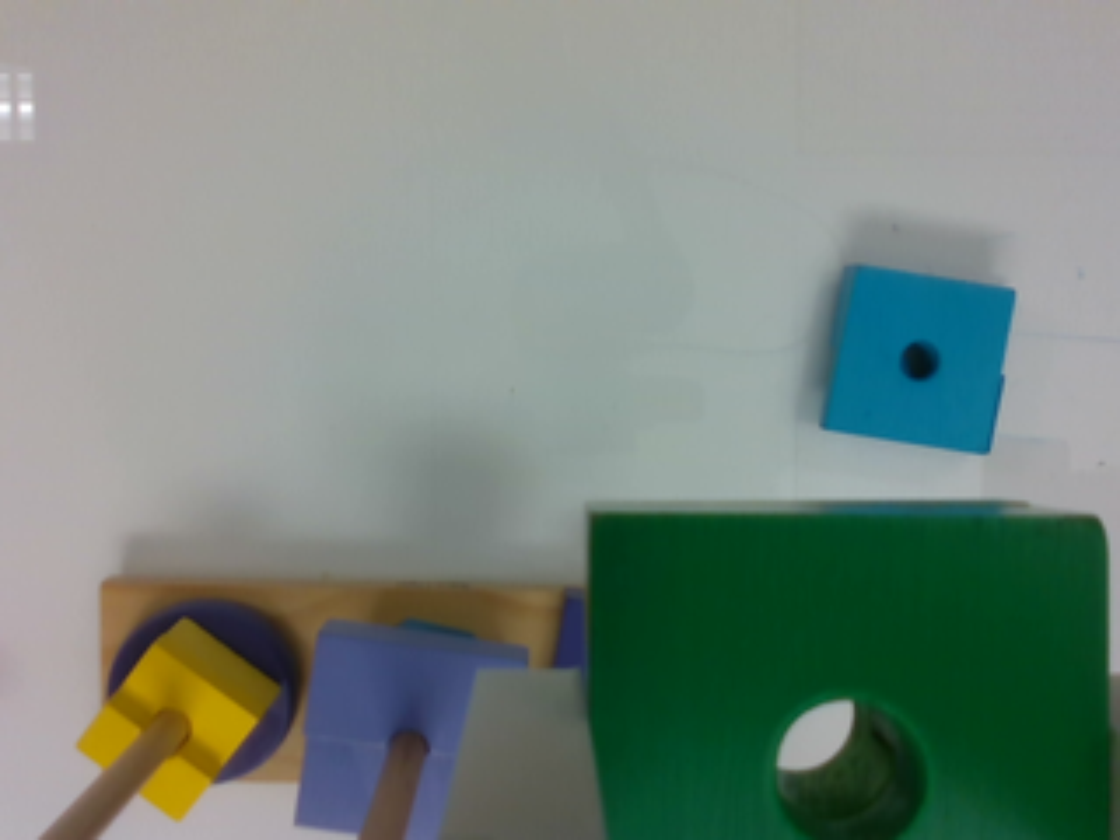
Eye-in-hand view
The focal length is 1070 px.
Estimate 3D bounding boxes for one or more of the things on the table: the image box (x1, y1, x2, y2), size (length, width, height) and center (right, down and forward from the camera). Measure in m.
1. blue square block: [822, 266, 1015, 455], [0.072, 0.071, 0.022], [0.151, -0.026, 0.462] m

